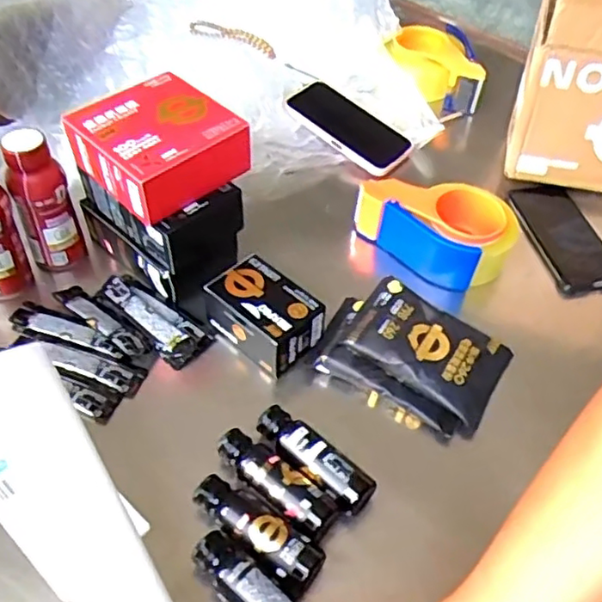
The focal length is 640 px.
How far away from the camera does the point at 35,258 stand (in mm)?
695

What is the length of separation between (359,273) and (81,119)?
32.9 centimetres

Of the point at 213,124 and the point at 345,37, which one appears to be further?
the point at 345,37

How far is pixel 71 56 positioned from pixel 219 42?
0.723 ft

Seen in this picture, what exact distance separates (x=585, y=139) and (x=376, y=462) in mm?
454

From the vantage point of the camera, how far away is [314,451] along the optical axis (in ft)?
1.68

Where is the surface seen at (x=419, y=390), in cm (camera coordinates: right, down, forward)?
(10.5, 8.0, 56.7)

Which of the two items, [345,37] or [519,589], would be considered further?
[345,37]

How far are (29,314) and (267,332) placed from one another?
25.7 centimetres

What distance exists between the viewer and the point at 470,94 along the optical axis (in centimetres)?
89.8

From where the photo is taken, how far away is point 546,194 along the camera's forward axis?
782 mm

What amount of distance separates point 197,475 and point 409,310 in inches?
9.57

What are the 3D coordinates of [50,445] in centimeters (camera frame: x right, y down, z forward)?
(-19.6, 11.3, 49.8)

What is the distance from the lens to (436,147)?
2.960ft

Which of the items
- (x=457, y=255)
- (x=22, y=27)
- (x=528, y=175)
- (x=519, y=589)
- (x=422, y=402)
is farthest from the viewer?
(x=22, y=27)

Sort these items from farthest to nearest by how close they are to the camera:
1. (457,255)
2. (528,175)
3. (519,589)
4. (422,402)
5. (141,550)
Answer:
(528,175) > (457,255) > (422,402) > (141,550) > (519,589)

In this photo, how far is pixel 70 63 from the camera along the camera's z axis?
0.94m

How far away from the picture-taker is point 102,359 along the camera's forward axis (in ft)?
1.98

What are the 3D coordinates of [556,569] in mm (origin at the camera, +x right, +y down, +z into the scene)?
(132, 139, 329)

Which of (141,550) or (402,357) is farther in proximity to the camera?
(402,357)

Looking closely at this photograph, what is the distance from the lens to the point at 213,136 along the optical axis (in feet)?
1.89

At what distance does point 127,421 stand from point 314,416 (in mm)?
167

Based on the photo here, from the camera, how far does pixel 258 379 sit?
61.4cm
